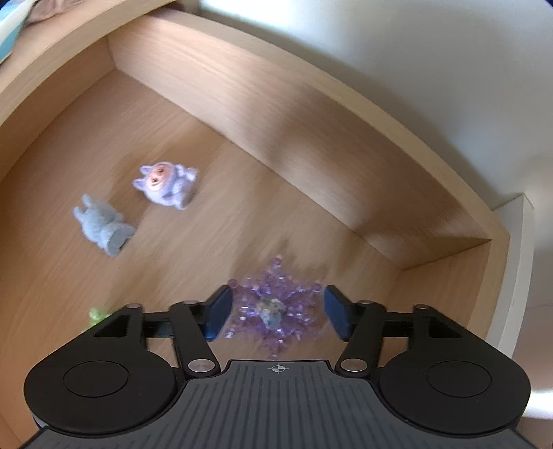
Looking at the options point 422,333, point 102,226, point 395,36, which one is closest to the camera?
point 422,333

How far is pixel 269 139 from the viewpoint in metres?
0.17

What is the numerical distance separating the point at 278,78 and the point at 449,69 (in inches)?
3.87

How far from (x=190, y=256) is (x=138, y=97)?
16.2 cm

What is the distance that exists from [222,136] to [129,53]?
12.9cm

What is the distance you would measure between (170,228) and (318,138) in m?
0.11

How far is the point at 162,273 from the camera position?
161 mm

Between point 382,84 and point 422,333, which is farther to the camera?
point 382,84

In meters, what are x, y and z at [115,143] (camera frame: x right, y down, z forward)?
(-0.139, -0.071, 0.181)

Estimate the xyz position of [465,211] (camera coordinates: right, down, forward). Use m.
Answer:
(0.098, -0.008, 0.111)

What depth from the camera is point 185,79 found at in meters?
0.16

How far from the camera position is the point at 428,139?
145 millimetres

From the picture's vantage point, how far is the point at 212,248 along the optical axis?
0.17 metres

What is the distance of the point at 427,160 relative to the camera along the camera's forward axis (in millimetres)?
113

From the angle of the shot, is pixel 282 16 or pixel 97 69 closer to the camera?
pixel 282 16

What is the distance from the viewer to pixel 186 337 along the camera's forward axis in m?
0.07

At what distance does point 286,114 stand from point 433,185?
3.51 inches

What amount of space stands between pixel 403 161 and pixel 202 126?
157 mm

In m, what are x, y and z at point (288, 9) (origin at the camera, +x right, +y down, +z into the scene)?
(0.006, -0.143, 0.126)

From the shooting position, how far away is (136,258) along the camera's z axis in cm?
16.0

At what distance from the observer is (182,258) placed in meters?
0.17

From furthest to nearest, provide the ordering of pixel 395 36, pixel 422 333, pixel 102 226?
pixel 102 226 → pixel 395 36 → pixel 422 333
